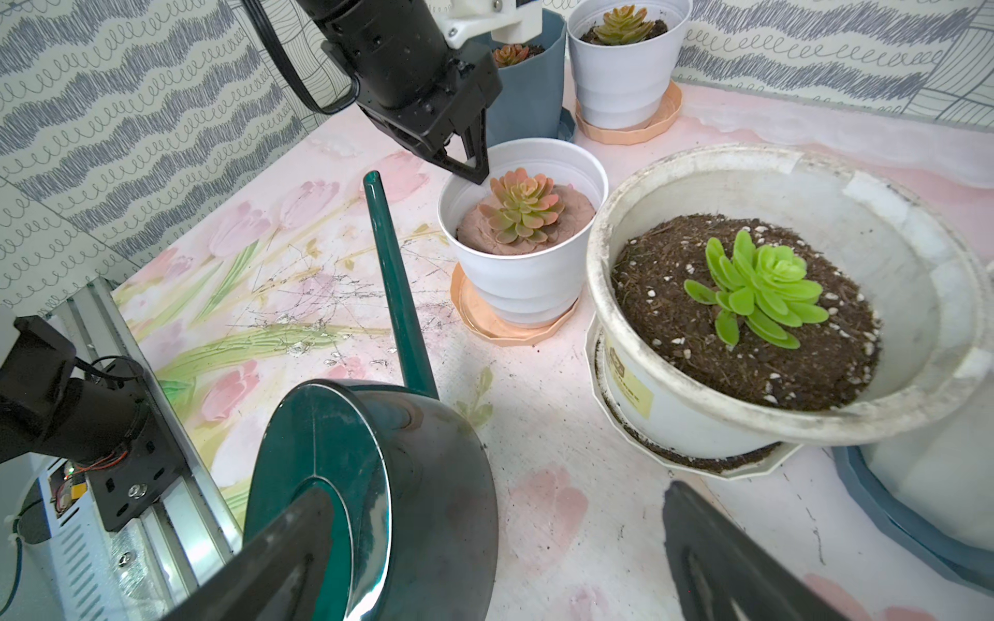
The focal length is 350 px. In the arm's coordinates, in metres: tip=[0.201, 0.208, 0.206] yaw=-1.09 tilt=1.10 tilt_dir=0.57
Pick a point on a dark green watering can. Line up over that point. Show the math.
Dark green watering can: pixel (376, 484)
Going straight down, the gripper lands at: (539, 546)
Gap right in the image ≈ -0.060 m
Gap up in the image ≈ 0.014 m
Image right, in the arm's axes = (cos(yaw), sin(yaw)) = (cos(-1.09), sin(-1.09)) = (0.462, -0.887)
Image up, in the arm's axes = (-sin(yaw), cos(yaw)) = (0.887, 0.462)
Move = gap right · image right + gap up · image up = -0.060 · (0.462, -0.887) + 0.014 · (0.887, 0.462) = (-0.015, 0.060) m
Goal = tip + move = (0.201, 0.208) + (-0.015, 0.060) = (0.186, 0.268) m
Length of the move = √((-0.015)² + 0.060²) = 0.062 m
Lined up to begin with (within 0.02 m)? 0.062 ≥ 0.02, so no
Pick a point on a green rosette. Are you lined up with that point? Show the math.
Green rosette: pixel (752, 302)
Going straight down, the gripper lands at: (539, 546)
Gap right in the image ≈ 0.126 m
Gap up in the image ≈ 0.094 m
Image right, in the arm's axes = (cos(yaw), sin(yaw)) = (cos(-1.09), sin(-1.09)) = (0.462, -0.887)
Image up, in the arm's axes = (-sin(yaw), cos(yaw)) = (0.887, 0.462)
Move = gap right · image right + gap up · image up = 0.126 · (0.462, -0.887) + 0.094 · (0.887, 0.462) = (0.142, -0.068) m
Goal = tip + move = (0.201, 0.208) + (0.142, -0.068) = (0.343, 0.140) m
Length of the move = √(0.142² + (-0.068)²) = 0.157 m
Lined up (within 0.02 m)? 0.157 ≥ 0.02, so no
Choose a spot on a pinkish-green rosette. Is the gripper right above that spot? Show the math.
Pinkish-green rosette: pixel (521, 206)
Going straight down, the gripper lands at: (539, 546)
Gap right in the image ≈ 0.008 m, after correcting for the viewing angle (in raw pixels, the point is left of the landing spot)
Gap up in the image ≈ 0.202 m
Image right, in the arm's axes = (cos(yaw), sin(yaw)) = (cos(-1.09), sin(-1.09)) = (0.462, -0.887)
Image up, in the arm's axes = (-sin(yaw), cos(yaw)) = (0.887, 0.462)
Move = gap right · image right + gap up · image up = 0.008 · (0.462, -0.887) + 0.202 · (0.887, 0.462) = (0.183, 0.086) m
Goal = tip + move = (0.201, 0.208) + (0.183, 0.086) = (0.384, 0.294) m
Length of the move = √(0.183² + 0.086²) = 0.202 m
Lined up (within 0.02 m)? 0.202 ≥ 0.02, so no
